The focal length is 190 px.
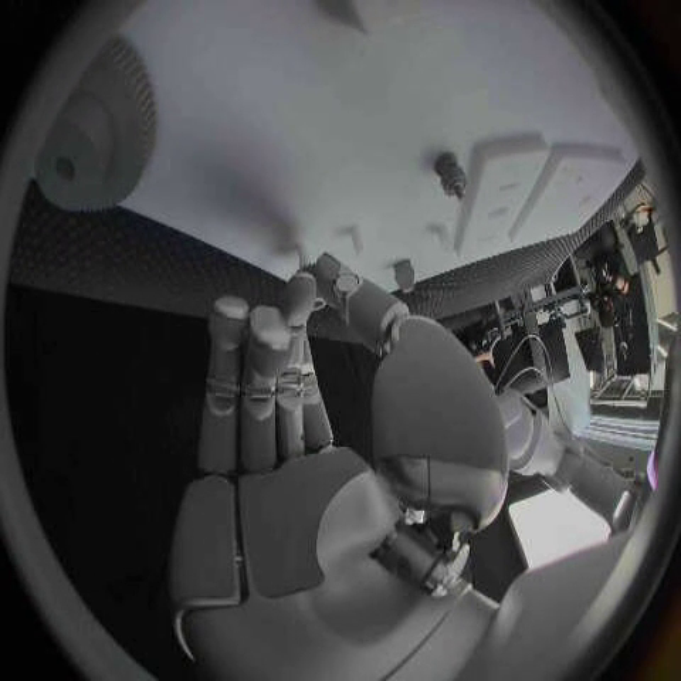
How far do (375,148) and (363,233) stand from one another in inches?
2.45

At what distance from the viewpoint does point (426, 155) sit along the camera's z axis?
0.074 m

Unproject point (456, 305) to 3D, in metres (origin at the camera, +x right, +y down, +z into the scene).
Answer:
(0.318, -0.072, 0.441)

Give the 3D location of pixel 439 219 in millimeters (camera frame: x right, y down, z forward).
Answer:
(79, -74, 123)

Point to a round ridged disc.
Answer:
(85, 135)

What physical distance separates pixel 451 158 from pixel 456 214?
0.177 feet

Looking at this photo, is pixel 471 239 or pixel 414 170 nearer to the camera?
pixel 414 170

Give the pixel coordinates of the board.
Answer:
(355, 115)

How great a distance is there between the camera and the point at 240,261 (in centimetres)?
13.6

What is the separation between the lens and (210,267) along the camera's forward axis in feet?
0.431

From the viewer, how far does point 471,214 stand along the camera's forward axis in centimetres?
11.0

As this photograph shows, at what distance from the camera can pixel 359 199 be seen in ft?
0.332

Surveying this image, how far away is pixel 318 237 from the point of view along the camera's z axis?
129mm

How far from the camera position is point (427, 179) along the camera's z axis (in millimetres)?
89

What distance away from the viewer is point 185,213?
0.077m

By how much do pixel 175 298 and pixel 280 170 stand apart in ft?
0.534

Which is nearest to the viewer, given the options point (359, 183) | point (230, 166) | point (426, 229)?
point (230, 166)

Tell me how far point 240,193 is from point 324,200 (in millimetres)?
46

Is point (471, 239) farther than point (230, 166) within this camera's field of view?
Yes
